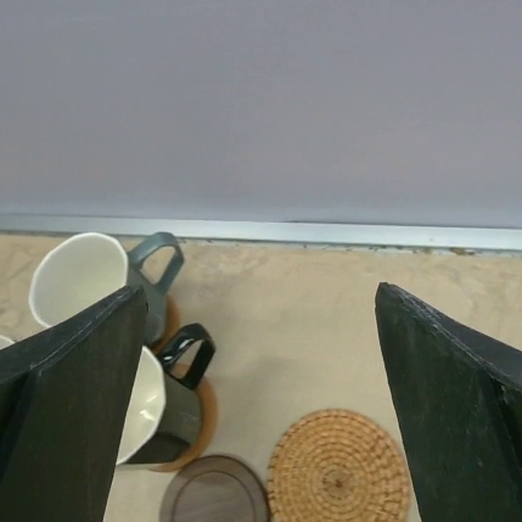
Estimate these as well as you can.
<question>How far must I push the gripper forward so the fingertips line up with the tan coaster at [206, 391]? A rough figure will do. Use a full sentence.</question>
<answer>Only counting the approach direction, the tan coaster at [206, 391] is forward of the fingertip plane by 3 in.</answer>
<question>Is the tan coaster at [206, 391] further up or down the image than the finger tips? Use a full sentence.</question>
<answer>In the image, the tan coaster at [206, 391] appears further down.</answer>
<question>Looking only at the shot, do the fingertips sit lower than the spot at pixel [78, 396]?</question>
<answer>No.</answer>
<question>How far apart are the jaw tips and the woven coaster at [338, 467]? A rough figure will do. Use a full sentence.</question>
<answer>Measured at the fingertips, my distance to the woven coaster at [338, 467] is 11 in.</answer>
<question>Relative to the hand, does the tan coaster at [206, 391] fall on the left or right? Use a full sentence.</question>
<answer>In this image, the tan coaster at [206, 391] sits on the gripper's left.</answer>
